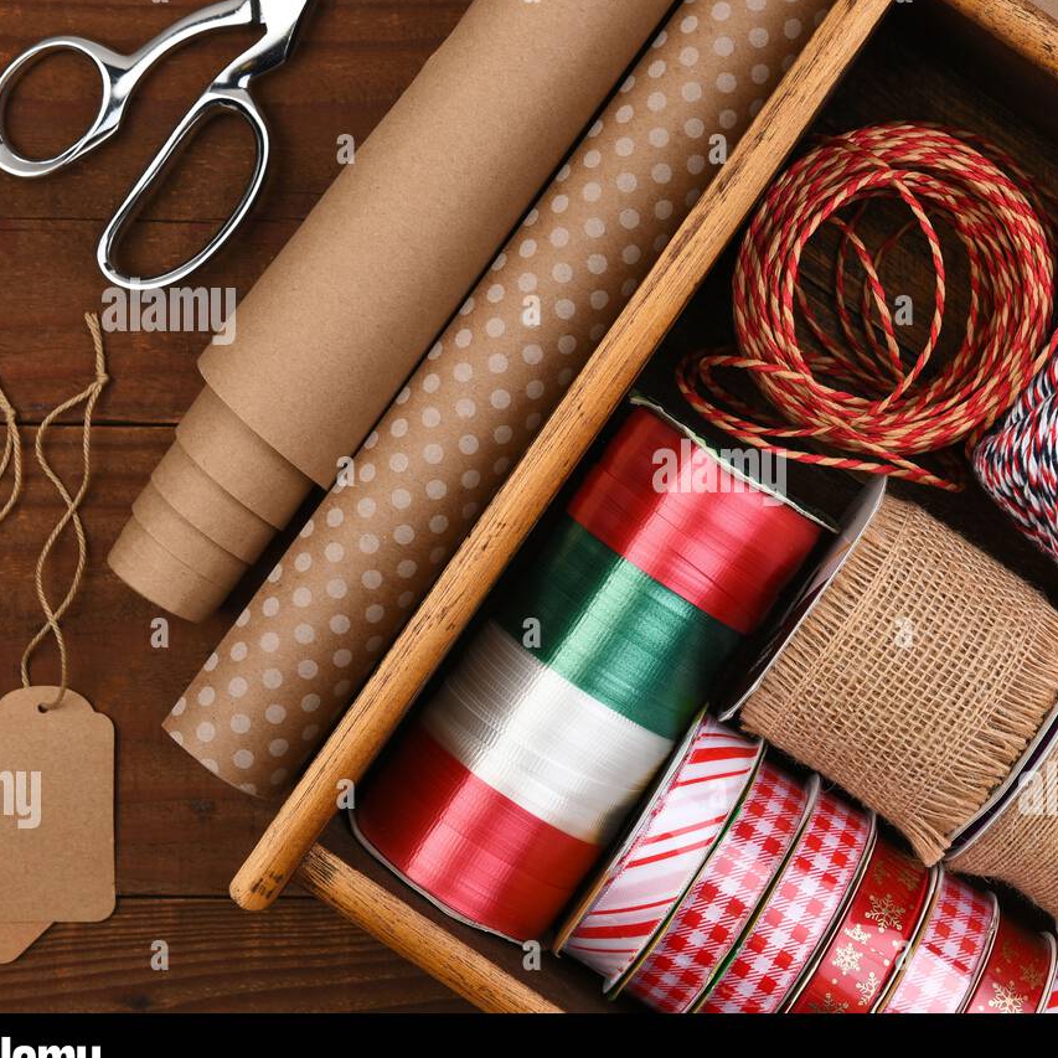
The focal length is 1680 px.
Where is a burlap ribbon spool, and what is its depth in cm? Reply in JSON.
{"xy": [914, 677], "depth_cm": 49.6}
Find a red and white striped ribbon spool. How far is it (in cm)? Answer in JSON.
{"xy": [664, 851], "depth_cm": 50.4}
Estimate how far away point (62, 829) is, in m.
0.57
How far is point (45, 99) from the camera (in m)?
0.56
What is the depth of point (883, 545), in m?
0.50
